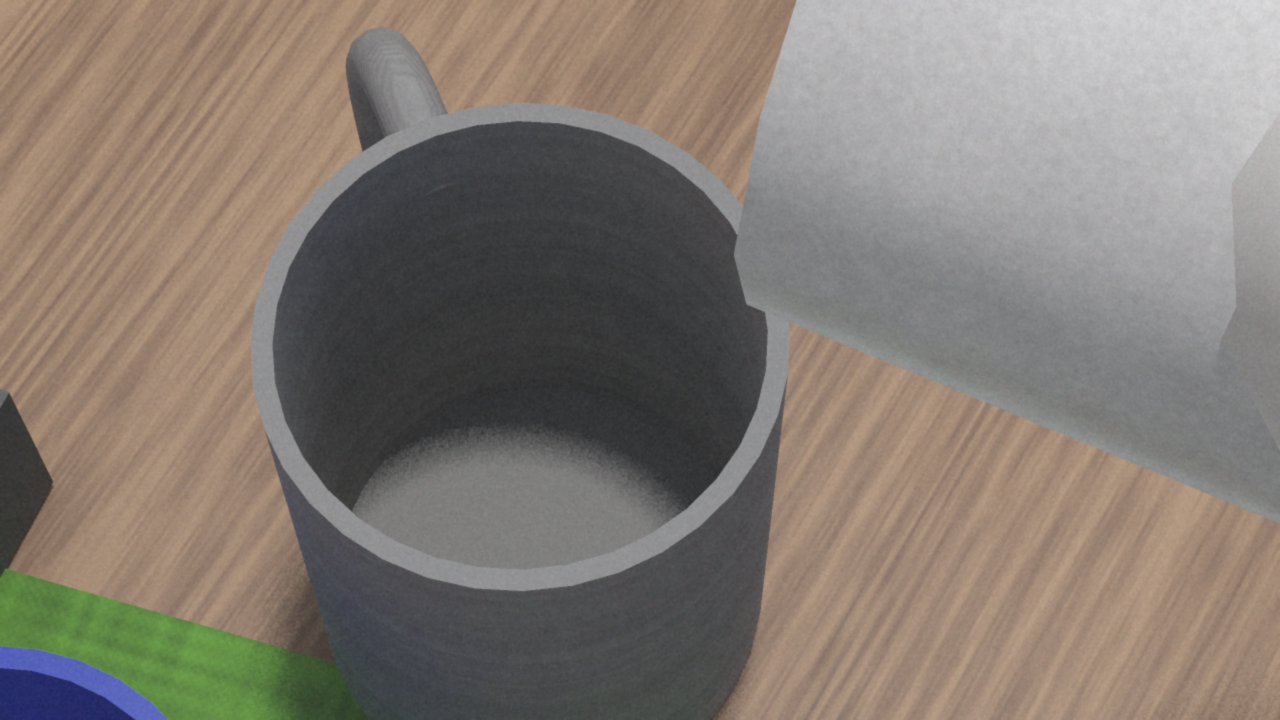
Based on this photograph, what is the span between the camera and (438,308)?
44.7cm

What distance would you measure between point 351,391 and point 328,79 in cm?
9.1

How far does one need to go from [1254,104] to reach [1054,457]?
0.292 meters

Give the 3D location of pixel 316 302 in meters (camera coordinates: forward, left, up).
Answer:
(0.410, 0.047, 0.008)

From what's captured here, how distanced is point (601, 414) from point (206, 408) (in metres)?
0.069

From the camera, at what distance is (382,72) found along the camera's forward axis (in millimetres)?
419

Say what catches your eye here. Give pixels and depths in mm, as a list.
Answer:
- mug (520, 410): 482 mm

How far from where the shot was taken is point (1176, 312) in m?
0.205

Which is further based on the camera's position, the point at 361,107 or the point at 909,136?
the point at 361,107

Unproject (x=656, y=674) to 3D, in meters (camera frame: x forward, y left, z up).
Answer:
(0.419, -0.002, -0.047)

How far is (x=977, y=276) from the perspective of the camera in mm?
212

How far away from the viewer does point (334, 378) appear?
0.434 m

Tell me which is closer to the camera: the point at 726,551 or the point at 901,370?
the point at 726,551

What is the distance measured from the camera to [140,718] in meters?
0.371

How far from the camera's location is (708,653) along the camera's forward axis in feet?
1.411

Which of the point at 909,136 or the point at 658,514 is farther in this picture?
the point at 658,514

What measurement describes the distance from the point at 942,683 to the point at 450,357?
3.84 inches

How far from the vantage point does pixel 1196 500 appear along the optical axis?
1.579ft
